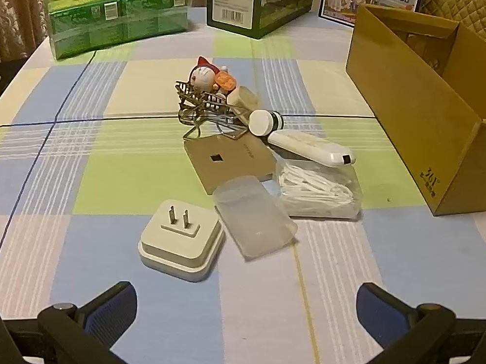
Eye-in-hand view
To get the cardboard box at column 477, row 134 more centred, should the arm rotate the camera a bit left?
no
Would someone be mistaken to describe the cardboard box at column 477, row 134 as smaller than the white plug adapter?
yes
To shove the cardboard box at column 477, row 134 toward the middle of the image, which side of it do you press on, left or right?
right
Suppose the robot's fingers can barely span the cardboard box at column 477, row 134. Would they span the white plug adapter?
yes
